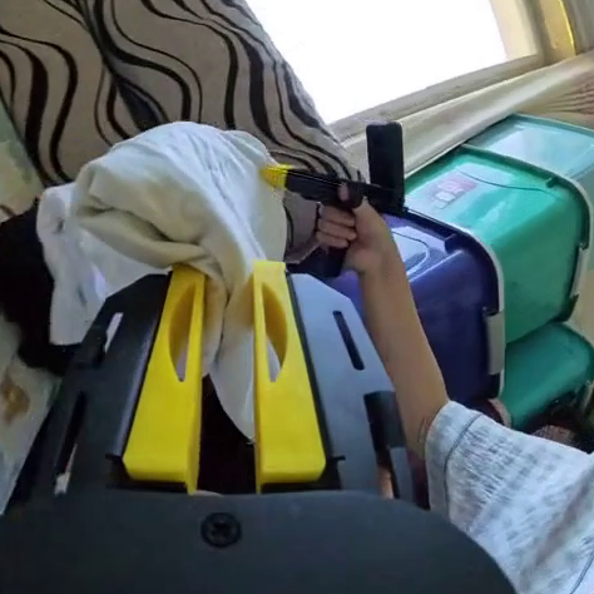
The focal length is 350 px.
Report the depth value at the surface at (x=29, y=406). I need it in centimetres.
27.1 centimeters.

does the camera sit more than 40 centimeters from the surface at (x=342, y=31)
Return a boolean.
True

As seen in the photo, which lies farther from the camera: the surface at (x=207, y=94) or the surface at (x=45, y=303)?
The surface at (x=207, y=94).

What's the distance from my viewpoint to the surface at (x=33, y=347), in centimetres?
28.8 centimeters.

